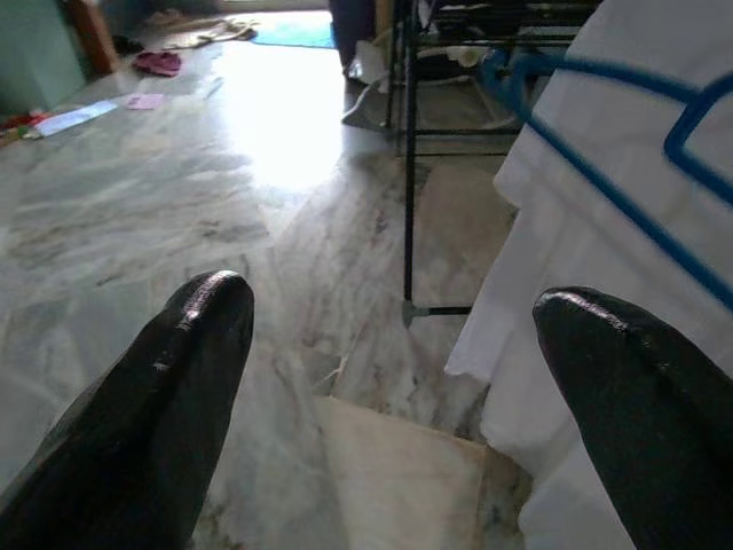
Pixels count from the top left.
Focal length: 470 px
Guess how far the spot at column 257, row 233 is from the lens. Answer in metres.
The camera is 1.224 m from the spot at column 257, row 233.
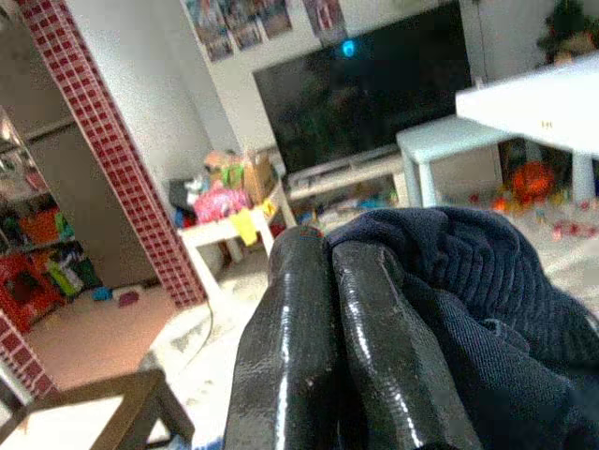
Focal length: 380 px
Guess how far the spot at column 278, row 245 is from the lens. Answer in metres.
The camera is 0.086 m from the spot at column 278, row 245.
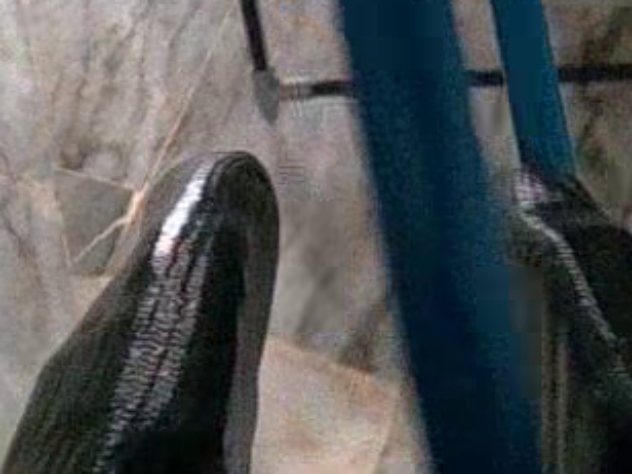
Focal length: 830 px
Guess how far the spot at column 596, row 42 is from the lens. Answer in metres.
The camera is 0.859 m from the spot at column 596, row 42.
